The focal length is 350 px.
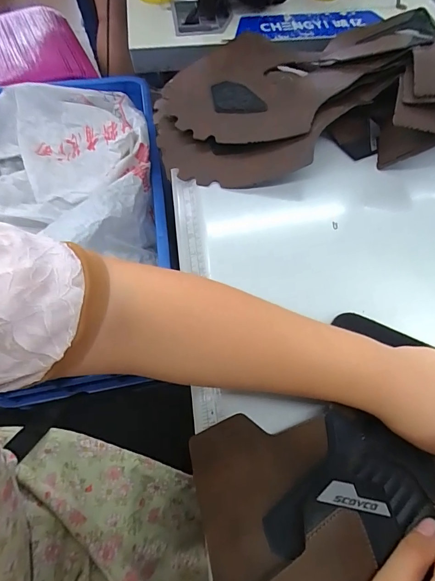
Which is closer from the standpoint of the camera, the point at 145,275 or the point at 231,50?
the point at 145,275

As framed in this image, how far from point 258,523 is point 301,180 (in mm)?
354

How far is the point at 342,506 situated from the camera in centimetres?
25.5

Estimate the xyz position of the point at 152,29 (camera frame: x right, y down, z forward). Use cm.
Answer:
(-11.1, -45.9, 61.5)

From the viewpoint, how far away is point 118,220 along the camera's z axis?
54.2 cm

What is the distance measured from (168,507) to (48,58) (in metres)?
1.07

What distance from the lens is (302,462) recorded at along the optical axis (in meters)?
0.27

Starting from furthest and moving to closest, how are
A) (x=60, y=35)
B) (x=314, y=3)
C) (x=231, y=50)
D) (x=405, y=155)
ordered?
(x=60, y=35) > (x=314, y=3) > (x=231, y=50) > (x=405, y=155)

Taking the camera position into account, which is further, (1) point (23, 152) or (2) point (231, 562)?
(1) point (23, 152)

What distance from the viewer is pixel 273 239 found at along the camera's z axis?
1.647ft

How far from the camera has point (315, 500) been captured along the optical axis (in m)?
0.26

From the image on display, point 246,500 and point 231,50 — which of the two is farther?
point 231,50

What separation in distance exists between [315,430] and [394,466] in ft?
0.24

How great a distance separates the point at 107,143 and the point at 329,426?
1.984ft

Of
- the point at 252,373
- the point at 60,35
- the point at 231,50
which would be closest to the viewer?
the point at 252,373

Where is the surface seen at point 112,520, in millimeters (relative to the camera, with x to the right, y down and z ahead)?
(-117, 263, 423)

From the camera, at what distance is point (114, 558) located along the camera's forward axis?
14.57 inches

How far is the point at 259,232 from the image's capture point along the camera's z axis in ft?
1.60

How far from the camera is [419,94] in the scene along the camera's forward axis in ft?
1.16

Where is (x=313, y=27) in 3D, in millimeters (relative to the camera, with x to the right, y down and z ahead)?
(157, -425, 539)

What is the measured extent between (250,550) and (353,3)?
2.681 feet

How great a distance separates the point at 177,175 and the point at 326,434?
1.096ft

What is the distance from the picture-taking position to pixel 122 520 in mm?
424
